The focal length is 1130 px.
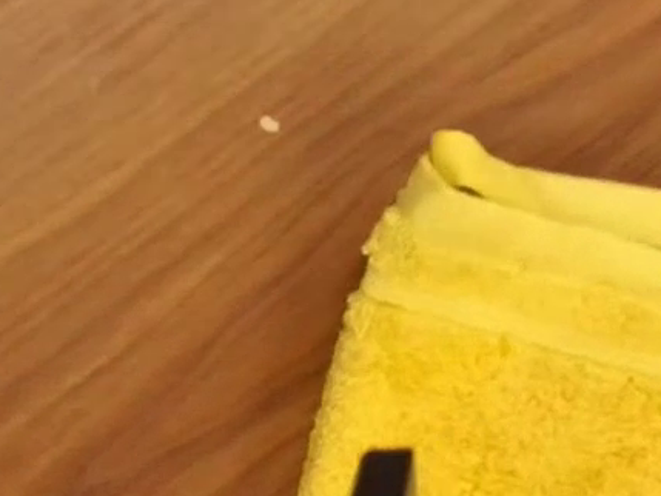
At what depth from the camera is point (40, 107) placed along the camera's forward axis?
13.48 inches

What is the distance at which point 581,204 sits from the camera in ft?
1.072

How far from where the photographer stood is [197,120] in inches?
13.58

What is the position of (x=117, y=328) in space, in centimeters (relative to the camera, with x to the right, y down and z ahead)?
(-6.1, 2.5, 35.0)

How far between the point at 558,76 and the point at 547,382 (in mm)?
94

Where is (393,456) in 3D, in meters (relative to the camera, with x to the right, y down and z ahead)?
(0.008, 0.028, 0.150)

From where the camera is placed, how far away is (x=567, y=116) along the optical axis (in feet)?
1.142

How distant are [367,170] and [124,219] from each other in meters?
0.072

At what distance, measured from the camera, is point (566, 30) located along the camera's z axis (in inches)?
13.62

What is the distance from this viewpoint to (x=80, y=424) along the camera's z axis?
35.1 cm

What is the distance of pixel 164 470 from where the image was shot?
0.354 metres

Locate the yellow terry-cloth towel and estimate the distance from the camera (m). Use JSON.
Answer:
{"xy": [607, 464], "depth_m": 0.339}

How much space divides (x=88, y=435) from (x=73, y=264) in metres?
0.051

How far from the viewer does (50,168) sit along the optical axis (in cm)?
34.5

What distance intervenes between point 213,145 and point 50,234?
2.08 inches
